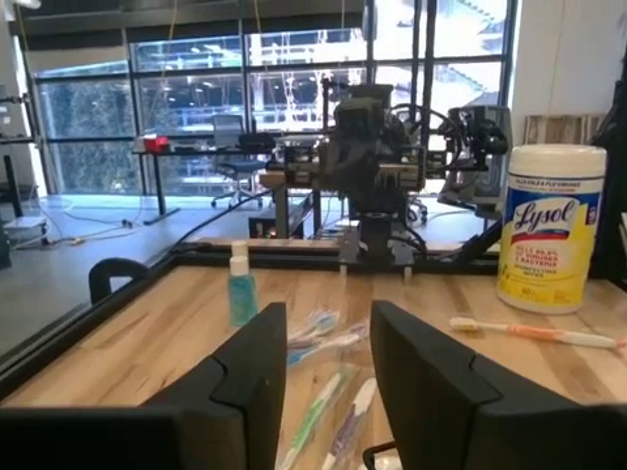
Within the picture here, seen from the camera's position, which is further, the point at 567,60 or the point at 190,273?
the point at 567,60

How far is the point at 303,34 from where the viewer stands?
4.488 metres

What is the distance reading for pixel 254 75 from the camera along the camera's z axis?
15.352ft

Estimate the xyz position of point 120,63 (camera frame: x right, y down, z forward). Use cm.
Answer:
(-227.1, -202.3, 486.1)

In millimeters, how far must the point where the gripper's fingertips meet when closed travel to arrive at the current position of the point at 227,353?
41

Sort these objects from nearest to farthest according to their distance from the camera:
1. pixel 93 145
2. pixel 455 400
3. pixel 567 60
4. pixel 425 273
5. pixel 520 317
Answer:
pixel 455 400
pixel 520 317
pixel 425 273
pixel 567 60
pixel 93 145

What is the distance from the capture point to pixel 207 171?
491.3 cm

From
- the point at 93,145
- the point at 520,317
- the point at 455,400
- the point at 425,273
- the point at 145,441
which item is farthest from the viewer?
the point at 93,145

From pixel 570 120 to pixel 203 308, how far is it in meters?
4.856

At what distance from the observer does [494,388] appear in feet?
0.208

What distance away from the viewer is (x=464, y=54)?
14.951 ft

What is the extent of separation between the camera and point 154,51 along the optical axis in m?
4.772

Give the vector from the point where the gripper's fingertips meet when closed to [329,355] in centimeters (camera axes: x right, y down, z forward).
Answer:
(1.3, 11.5, 36.4)

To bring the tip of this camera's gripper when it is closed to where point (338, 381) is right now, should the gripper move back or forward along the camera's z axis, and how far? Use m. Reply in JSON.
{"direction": "forward", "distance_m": 0.309}

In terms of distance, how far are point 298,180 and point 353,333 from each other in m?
0.215

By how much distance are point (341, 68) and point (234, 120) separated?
1306mm

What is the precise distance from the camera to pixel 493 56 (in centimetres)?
451.7

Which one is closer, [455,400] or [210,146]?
[455,400]

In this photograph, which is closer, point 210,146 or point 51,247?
point 51,247

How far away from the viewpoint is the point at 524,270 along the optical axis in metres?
0.564

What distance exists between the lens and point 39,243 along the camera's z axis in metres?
3.965

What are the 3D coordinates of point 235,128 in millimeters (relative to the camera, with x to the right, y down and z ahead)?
(-885, -1204, 4757)

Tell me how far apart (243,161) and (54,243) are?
6.840ft

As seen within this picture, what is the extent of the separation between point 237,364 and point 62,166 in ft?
20.363

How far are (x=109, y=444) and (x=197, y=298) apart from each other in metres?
0.621

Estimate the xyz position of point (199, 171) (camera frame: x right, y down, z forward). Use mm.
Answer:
(-1351, -746, 4929)

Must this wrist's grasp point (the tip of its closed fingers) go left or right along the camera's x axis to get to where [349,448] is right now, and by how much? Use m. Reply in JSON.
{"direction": "right", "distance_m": 0.023}
